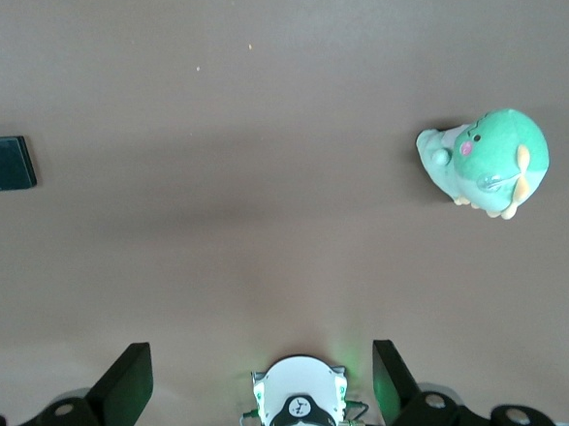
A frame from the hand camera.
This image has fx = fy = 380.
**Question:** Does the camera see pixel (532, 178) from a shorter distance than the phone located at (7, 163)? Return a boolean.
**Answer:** true

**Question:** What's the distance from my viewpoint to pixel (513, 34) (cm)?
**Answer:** around 52.7 cm

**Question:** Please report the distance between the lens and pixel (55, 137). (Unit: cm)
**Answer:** around 58.4 cm

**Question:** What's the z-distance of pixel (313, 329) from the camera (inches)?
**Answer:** around 28.2 in

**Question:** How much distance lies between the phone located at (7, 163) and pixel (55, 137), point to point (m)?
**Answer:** around 0.084 m

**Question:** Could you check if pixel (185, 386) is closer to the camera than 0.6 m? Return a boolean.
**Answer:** false

